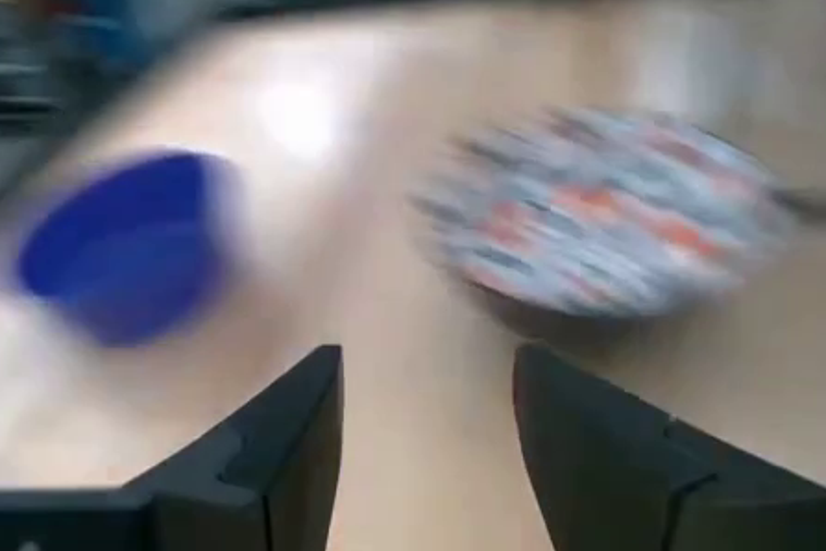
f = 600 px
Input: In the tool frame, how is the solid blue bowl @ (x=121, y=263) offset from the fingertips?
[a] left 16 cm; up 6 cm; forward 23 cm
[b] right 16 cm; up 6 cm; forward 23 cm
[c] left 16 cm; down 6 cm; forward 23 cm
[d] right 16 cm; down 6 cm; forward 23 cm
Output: c
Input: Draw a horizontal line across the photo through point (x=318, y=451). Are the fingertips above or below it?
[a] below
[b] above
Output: b
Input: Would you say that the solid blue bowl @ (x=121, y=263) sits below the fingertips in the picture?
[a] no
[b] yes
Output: a
